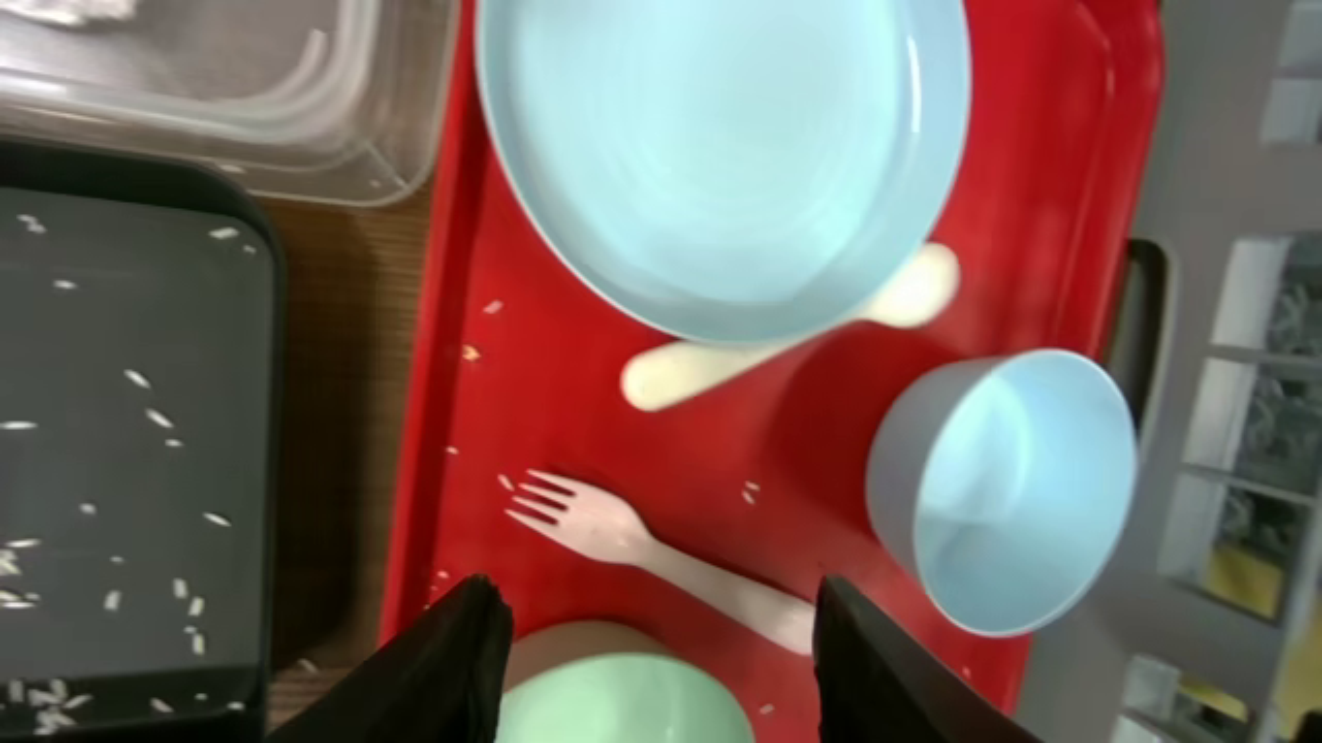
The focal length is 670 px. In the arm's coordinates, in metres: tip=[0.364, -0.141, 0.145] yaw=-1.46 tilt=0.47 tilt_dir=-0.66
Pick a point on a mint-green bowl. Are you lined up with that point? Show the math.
Mint-green bowl: pixel (622, 711)
Going straight down, the gripper lands at: (516, 415)
Error right in the image ≈ 0.038 m
Error up in the image ≈ -0.121 m
Image right, in the arm's axes = (cos(yaw), sin(yaw)) = (cos(-1.46), sin(-1.46)) = (0.111, -0.994)
Image up, in the arm's axes = (-sin(yaw), cos(yaw)) = (0.994, 0.111)
Move = error right × image right + error up × image up = 0.038 × (0.111, -0.994) + (-0.121) × (0.994, 0.111) = (-0.116, -0.051) m
Target = tip + move = (0.364, -0.141) + (-0.116, -0.051) = (0.248, -0.192) m
Distance to move = √((-0.116)² + (-0.051)²) = 0.127 m
Lined up (within 0.02 m)? 0.127 ≥ 0.02, so no
